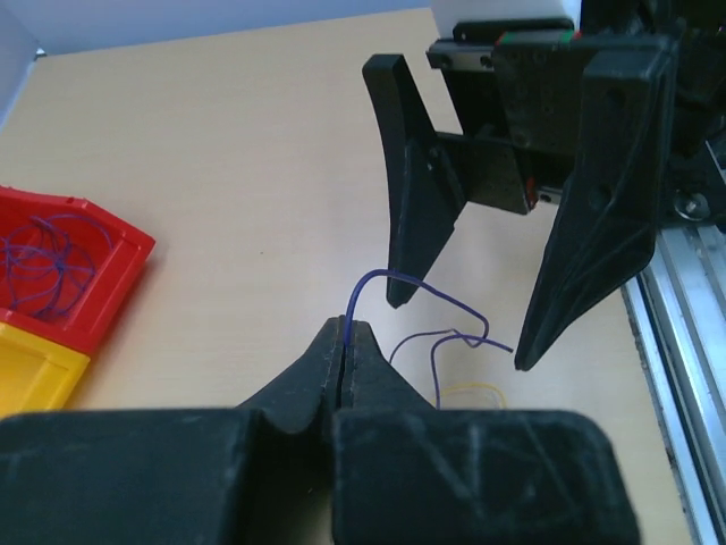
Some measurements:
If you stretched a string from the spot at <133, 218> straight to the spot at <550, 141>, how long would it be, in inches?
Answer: Approximately 17 in.
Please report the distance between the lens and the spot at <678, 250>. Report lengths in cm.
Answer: Approximately 38 cm.
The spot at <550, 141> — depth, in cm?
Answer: Approximately 19 cm.
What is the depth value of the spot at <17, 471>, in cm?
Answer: Approximately 3 cm.
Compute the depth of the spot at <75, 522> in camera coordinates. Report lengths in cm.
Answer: Approximately 3 cm.
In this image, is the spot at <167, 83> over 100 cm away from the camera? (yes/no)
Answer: No.
